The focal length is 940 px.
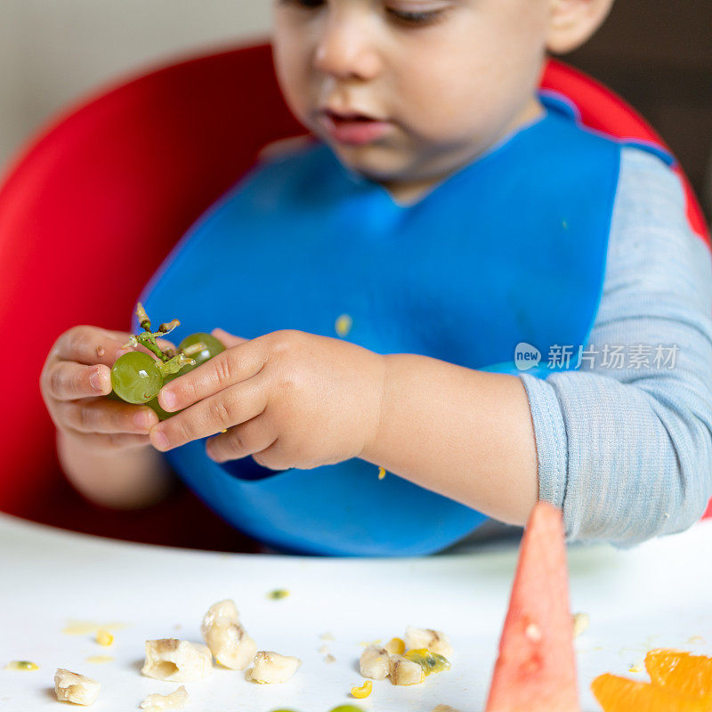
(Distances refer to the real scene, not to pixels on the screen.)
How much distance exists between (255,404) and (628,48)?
34.8 inches

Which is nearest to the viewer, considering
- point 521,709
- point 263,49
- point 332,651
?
point 521,709

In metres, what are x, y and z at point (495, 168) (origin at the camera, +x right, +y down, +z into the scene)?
(0.10, -0.13, 0.67)

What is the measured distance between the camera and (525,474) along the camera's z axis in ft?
1.60

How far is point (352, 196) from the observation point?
0.71 m

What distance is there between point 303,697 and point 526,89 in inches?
17.6

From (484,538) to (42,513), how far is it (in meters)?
0.37

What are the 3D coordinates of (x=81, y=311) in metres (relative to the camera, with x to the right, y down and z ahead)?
(-0.25, -0.04, 0.84)

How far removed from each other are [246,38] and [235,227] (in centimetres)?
69

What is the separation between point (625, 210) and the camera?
608 mm

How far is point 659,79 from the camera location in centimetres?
131

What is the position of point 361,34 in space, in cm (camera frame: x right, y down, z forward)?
(0, -20, 59)

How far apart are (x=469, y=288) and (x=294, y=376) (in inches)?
7.3

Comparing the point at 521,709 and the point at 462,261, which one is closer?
the point at 521,709

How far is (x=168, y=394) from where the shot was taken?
0.44m

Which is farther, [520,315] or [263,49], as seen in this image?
[263,49]

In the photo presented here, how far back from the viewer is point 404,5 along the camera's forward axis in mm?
579

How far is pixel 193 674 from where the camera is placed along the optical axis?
0.44 metres

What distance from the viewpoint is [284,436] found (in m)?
0.47

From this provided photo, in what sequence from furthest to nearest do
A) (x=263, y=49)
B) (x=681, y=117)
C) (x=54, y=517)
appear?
(x=681, y=117)
(x=263, y=49)
(x=54, y=517)

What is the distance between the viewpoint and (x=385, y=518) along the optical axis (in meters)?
0.59

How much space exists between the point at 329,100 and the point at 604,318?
0.23 meters

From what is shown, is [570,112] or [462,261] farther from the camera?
[570,112]
